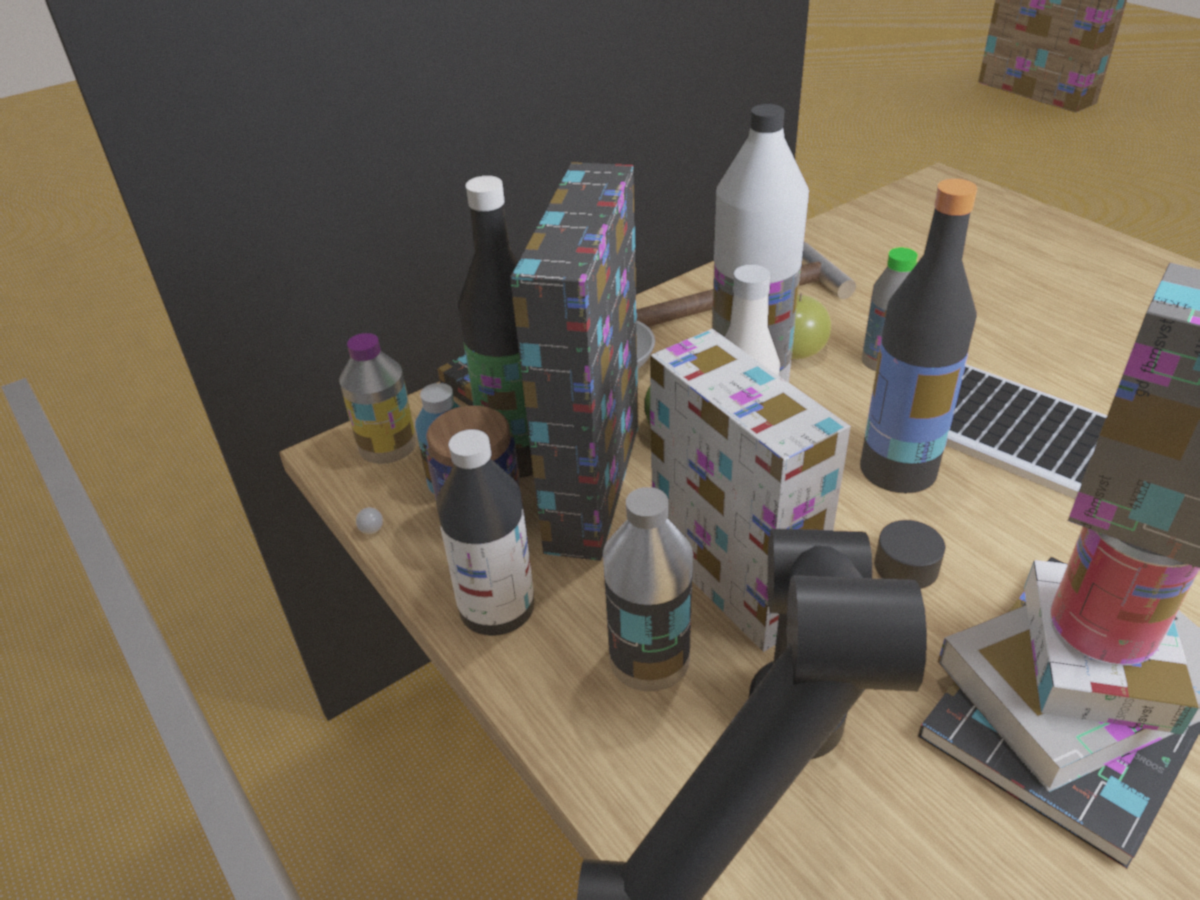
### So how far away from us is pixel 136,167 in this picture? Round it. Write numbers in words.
one hundred nine centimetres

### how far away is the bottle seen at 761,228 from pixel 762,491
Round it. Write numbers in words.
thirty-two centimetres

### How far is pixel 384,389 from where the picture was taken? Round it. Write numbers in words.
ninety-five centimetres

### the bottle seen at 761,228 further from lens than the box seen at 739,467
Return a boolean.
true

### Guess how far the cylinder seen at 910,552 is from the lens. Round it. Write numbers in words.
eighty-four centimetres

